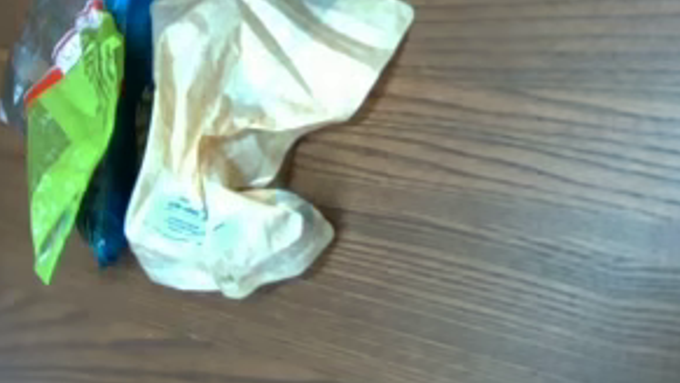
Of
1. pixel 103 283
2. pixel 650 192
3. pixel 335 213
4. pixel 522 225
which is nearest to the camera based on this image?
pixel 650 192

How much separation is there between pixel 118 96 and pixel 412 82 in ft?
0.498

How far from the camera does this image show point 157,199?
40.2 cm

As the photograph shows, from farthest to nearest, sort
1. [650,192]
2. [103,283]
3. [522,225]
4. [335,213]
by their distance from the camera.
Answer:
[103,283] > [335,213] > [522,225] > [650,192]

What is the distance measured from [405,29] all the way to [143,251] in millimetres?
185

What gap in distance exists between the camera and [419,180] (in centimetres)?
39.0

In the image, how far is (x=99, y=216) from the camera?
43.2 cm

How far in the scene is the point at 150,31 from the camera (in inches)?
17.49

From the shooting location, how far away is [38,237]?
426mm

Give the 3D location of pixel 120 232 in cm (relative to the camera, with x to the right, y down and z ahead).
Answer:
(-12.3, 2.3, 43.6)

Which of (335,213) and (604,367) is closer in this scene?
(604,367)

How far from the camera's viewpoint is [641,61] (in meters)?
0.342

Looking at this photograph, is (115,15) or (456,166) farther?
(115,15)

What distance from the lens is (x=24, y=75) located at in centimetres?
43.8

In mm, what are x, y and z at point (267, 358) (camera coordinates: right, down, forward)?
(-39, 92, 426)

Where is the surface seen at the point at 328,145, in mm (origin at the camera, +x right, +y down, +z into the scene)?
(-6, -25, 415)

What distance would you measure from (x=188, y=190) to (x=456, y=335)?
153 mm

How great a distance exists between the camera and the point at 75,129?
0.412 m

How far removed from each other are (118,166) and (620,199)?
0.878ft

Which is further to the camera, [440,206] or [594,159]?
[440,206]

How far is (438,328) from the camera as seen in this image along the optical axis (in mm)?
381

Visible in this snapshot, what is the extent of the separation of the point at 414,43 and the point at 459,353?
0.526 feet

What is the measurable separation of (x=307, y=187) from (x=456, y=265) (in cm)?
9.5
